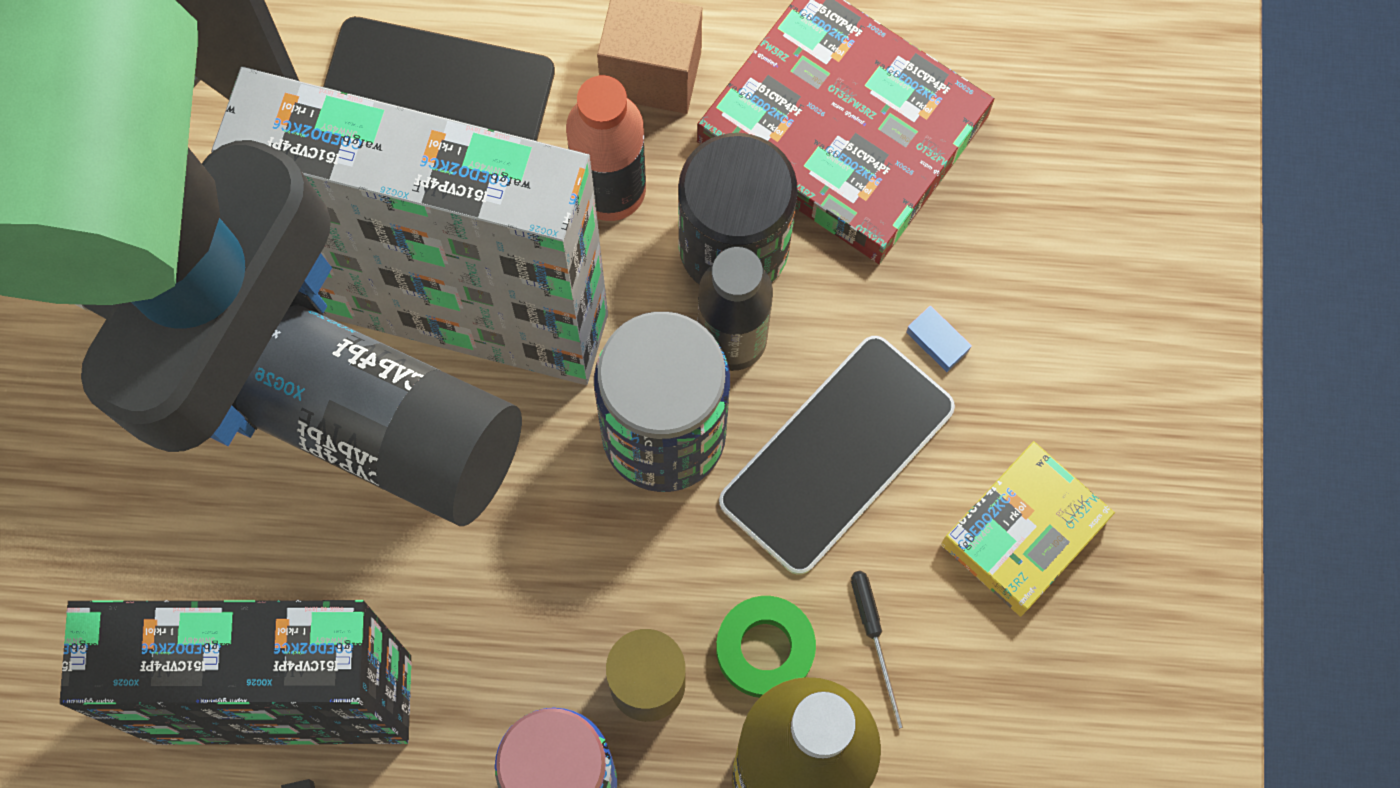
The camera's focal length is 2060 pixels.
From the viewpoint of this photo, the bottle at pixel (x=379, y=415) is 0.91 meters away.
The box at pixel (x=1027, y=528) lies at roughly 1.30 meters from the camera.
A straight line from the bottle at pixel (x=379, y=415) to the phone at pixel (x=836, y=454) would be 0.48 meters long.
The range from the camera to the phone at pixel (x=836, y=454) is 1.33 meters.
